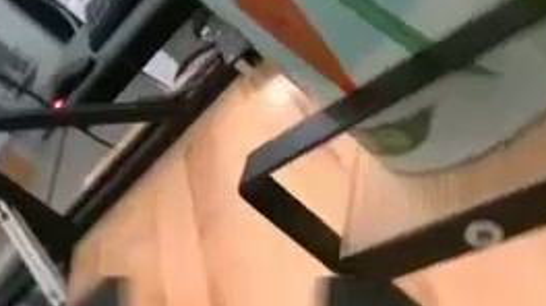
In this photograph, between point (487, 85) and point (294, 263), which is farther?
point (294, 263)

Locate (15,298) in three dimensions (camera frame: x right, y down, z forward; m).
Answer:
(-0.337, 0.191, 0.832)

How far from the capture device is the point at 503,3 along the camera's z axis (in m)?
0.12

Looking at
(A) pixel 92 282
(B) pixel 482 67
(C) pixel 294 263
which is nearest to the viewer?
(B) pixel 482 67

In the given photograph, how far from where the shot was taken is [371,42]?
14.1 centimetres

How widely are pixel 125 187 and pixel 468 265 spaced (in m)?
0.54

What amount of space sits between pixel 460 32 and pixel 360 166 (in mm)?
62

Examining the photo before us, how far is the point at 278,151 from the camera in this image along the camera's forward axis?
0.15m

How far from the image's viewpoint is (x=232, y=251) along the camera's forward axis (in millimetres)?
520

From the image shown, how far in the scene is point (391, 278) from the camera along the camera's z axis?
161 mm

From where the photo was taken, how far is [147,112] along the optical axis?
2.519 ft

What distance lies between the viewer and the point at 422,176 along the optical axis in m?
0.16

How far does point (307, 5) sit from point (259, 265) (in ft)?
1.18

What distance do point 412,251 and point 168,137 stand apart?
0.65 m

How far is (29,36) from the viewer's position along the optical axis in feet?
15.88

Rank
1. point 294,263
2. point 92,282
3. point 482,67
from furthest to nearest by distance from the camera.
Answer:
point 92,282 > point 294,263 > point 482,67

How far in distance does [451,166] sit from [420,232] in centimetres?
1.7

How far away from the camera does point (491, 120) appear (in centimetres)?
15.1

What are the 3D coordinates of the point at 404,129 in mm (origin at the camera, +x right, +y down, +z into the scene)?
(28, -5, 156)

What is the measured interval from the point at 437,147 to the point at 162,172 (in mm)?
614

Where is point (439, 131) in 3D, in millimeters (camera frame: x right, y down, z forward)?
(35, -4, 154)
